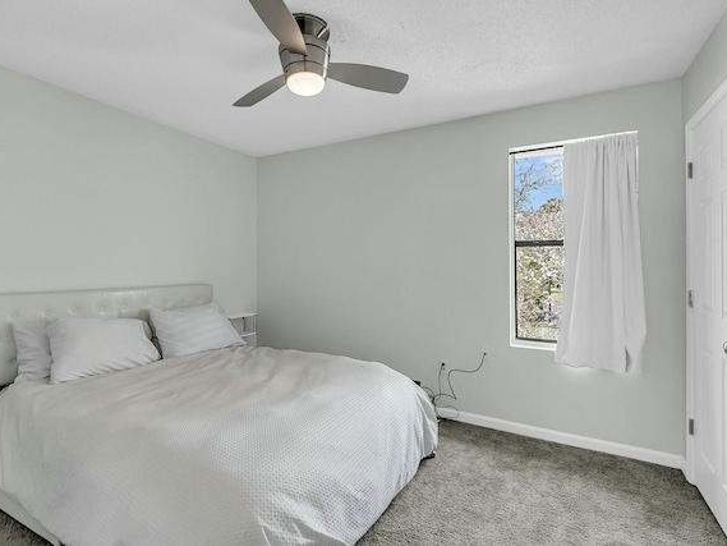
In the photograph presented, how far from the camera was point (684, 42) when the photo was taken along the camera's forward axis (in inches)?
85.9

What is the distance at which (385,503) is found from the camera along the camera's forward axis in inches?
75.7

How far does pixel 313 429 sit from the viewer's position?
173 cm

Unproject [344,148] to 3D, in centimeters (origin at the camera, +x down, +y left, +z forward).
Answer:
(-118, 19, 384)

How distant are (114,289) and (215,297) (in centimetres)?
103

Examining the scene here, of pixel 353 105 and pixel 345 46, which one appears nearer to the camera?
pixel 345 46

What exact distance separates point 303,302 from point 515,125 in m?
2.47

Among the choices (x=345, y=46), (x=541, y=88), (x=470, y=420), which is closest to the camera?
(x=345, y=46)

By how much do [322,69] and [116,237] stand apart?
2159 millimetres

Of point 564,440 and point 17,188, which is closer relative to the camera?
point 17,188

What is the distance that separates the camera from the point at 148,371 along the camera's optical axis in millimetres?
2491

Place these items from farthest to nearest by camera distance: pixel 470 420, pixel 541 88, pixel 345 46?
pixel 470 420, pixel 541 88, pixel 345 46

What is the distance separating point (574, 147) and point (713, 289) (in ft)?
4.07

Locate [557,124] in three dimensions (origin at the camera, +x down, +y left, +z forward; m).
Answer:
(-1.06, -1.39, 2.94)

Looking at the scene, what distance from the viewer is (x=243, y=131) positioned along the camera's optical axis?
3492 mm

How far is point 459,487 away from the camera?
232 cm

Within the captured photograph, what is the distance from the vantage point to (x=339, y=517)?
157cm

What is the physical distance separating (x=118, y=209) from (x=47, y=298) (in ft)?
2.74

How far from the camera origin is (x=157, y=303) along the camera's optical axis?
322 cm

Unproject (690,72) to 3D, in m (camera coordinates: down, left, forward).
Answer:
(-1.18, -1.92, 2.43)

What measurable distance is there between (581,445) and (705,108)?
2.20m

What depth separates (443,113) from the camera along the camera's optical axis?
314cm

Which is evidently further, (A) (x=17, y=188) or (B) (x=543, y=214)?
(B) (x=543, y=214)
